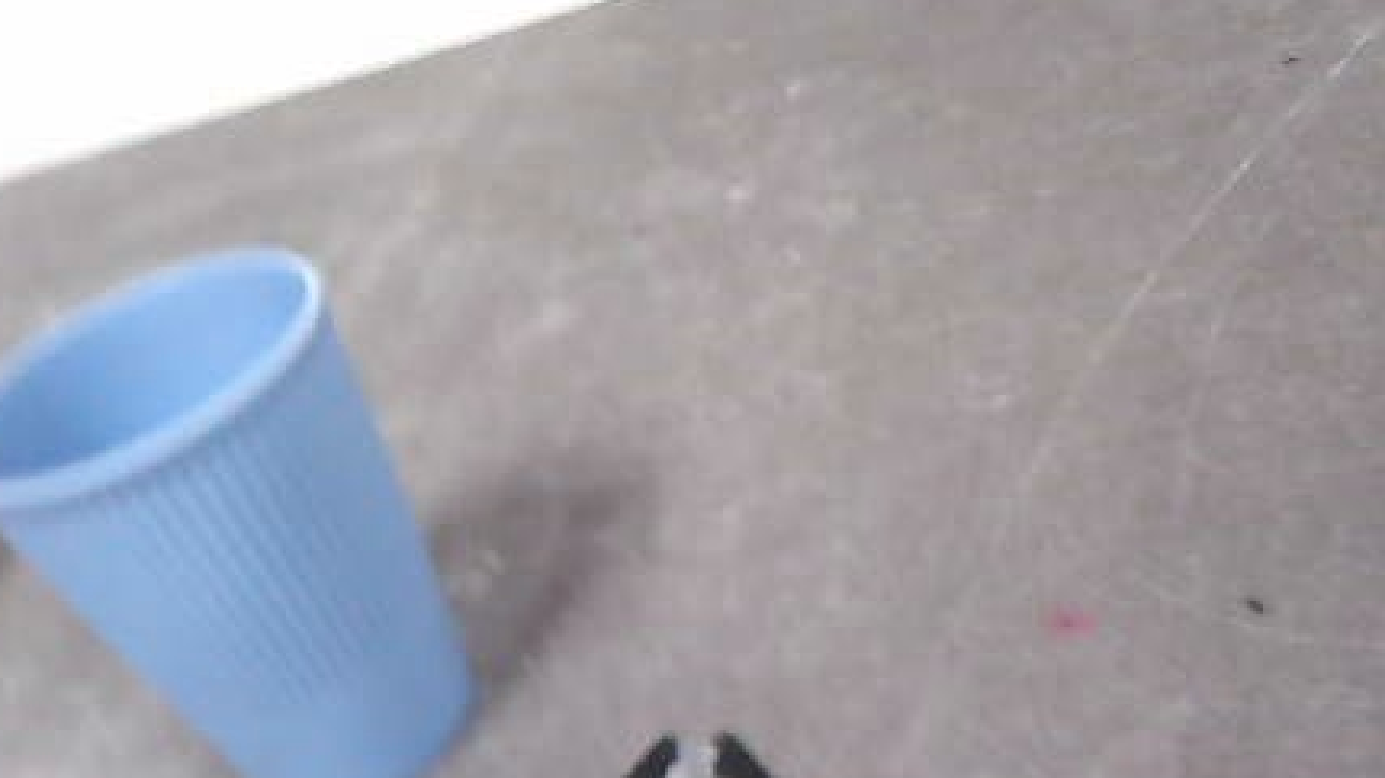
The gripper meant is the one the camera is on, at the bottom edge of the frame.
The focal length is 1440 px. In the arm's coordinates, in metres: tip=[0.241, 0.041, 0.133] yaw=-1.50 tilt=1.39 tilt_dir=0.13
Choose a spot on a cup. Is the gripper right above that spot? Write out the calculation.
Cup: at (223, 519)
Where the gripper would land: below the image
Gap right in the image: about -0.101 m
Gap up in the image: about 0.129 m
Image right, in the arm's axes = (cos(yaw), sin(yaw)) = (cos(-1.50), sin(-1.50)) = (0.071, -0.997)
Image up, in the arm's axes = (-sin(yaw), cos(yaw)) = (0.997, 0.071)
Move = gap right * image right + gap up * image up = -0.101 * (0.071, -0.997) + 0.129 * (0.997, 0.071) = (0.121, 0.110) m
Goal = tip + move = (0.241, 0.041) + (0.121, 0.110) = (0.362, 0.151) m
Length of the move = sqrt(0.121^2 + 0.110^2) = 0.164 m
Lined up (within 0.02 m)? 0.164 >= 0.02, so no
